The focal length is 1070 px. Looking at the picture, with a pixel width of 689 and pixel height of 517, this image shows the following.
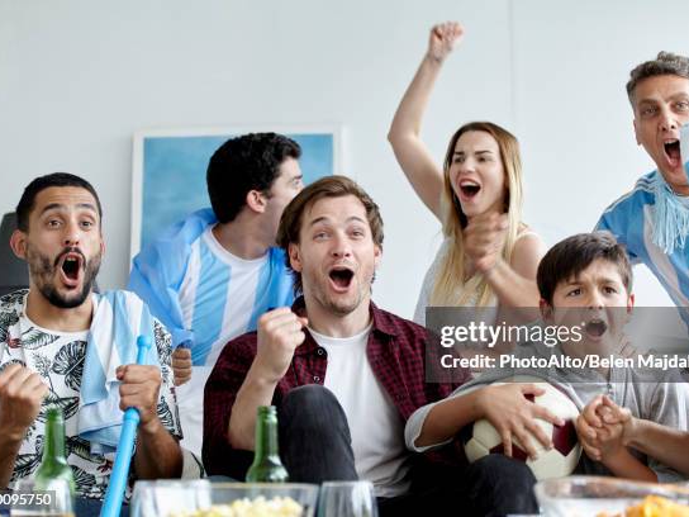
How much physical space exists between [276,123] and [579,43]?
3.35 ft

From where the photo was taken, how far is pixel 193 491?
43.1 inches

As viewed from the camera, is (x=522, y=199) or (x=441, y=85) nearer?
(x=522, y=199)

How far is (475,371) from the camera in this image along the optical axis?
2136 millimetres

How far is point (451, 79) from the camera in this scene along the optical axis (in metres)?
3.50

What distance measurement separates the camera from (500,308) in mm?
2502

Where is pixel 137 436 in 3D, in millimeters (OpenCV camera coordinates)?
(-372, 320, 1926)

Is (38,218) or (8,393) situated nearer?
(8,393)

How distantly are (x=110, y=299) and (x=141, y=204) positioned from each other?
130 cm

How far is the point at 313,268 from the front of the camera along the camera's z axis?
2.05m

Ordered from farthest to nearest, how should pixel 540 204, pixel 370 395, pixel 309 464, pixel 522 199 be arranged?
1. pixel 540 204
2. pixel 522 199
3. pixel 370 395
4. pixel 309 464

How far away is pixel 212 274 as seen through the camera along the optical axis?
2.99 meters

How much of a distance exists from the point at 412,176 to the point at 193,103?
3.05ft

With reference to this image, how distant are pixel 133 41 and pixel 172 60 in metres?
0.16

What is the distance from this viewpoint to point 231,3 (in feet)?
11.9

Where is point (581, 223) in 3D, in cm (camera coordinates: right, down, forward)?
(75, -11, 336)

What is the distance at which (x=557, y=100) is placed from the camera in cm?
345

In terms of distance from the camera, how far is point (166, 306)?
2.92m

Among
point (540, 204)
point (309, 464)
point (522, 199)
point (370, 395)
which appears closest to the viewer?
point (309, 464)

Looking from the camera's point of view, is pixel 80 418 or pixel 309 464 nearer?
pixel 309 464

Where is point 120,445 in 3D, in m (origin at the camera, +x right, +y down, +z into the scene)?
(-0.34, 0.28, 1.62)

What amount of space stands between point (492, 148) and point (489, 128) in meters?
0.06

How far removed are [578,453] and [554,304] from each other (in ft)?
1.35
